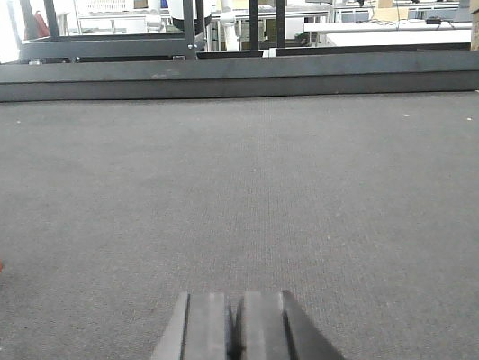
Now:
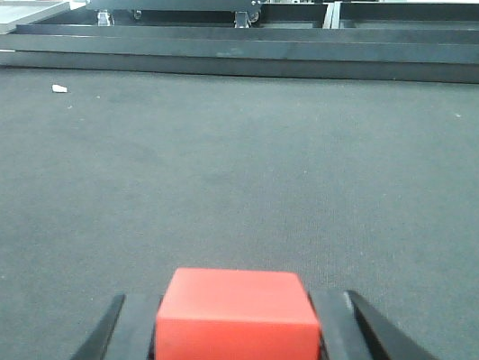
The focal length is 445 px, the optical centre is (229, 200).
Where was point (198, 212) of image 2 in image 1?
[130, 214]
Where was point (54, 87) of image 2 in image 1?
out of view
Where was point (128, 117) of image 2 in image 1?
[51, 137]
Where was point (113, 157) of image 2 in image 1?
[29, 171]
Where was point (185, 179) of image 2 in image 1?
[116, 185]
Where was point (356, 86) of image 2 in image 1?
[300, 99]
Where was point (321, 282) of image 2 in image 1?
[285, 270]
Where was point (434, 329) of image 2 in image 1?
[432, 307]
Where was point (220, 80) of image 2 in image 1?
[156, 103]
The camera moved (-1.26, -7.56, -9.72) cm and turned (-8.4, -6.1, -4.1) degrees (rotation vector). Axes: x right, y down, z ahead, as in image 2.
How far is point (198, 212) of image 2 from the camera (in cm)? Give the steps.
In image 1: (130, 214)
Lens distortion: small
Corrected for the turn = (130, 214) rotated by (8.4, 6.1, 4.1) degrees = (180, 143)
Shift in y = 143 - 212 = -69 px
Pixels from centre = 143 - 200 = -57 px
Depth = (focal length * move down - pixels from centre * move ahead) / shift = (445 * (-7.56) - (-57) * (-9.72)) / (-69) = (-3364.2 - 554.04) / (-69) = -3918.24 / (-69) = 56.8 cm
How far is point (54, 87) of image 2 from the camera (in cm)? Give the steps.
In image 1: out of view, so can't triangulate
Estimated depth ≈ 98.6 cm
